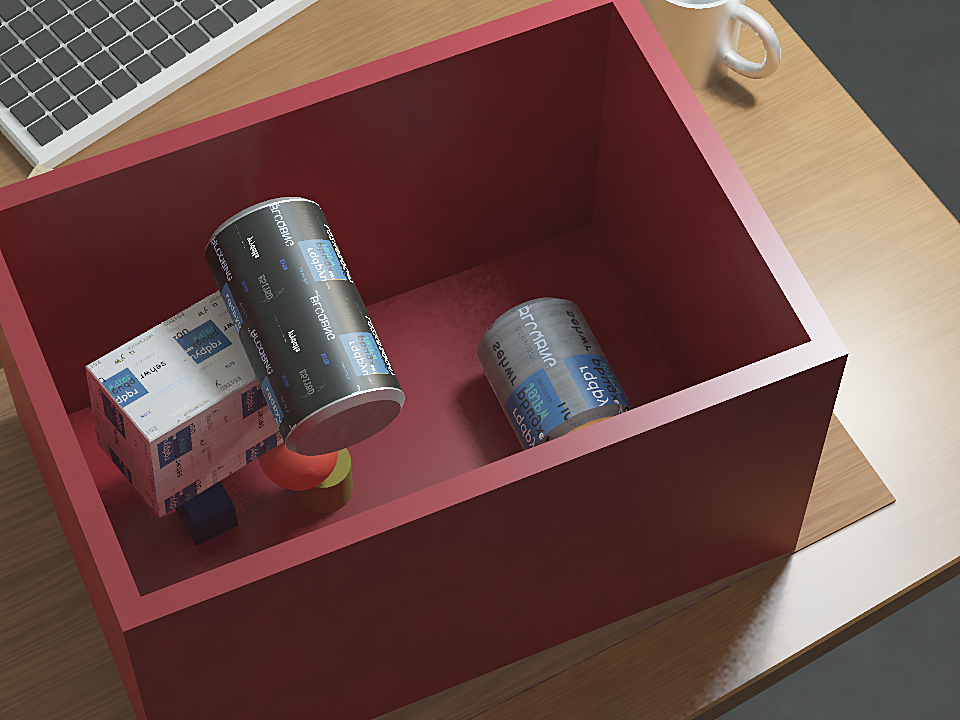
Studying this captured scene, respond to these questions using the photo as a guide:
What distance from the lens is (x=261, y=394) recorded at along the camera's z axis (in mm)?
1306

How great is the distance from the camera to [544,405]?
1.389 m

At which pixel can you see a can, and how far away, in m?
(303,326), 1.249 m

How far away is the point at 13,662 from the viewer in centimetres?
137.5

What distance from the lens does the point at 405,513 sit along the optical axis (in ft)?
3.867

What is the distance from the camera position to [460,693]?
136.9 cm

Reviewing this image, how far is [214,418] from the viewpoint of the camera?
4.236ft

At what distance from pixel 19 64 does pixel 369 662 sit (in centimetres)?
49.9

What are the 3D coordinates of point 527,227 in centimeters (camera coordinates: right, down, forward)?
(2.9, -8.0, 149.5)

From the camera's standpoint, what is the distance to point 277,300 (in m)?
1.255

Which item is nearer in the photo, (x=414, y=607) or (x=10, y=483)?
(x=414, y=607)

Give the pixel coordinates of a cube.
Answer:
(208, 514)

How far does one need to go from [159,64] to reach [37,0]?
95 millimetres

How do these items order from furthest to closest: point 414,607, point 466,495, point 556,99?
point 556,99
point 414,607
point 466,495

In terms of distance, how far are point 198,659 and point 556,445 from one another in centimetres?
20.3

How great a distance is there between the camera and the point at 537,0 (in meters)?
1.620

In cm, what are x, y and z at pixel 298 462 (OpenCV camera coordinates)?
(-10.0, 5.6, 135.9)

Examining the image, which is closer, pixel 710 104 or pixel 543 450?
pixel 543 450

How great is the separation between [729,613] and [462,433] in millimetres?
188
